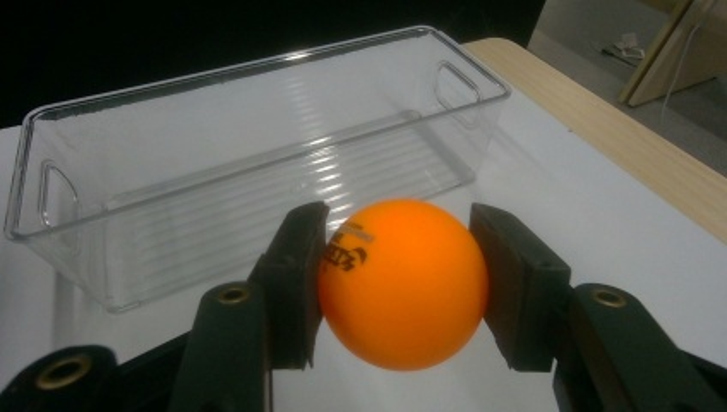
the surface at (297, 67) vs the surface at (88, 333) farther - the surface at (297, 67)
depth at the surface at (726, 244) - 24.3 cm
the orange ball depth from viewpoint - 7.6 cm
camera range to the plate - not in this picture
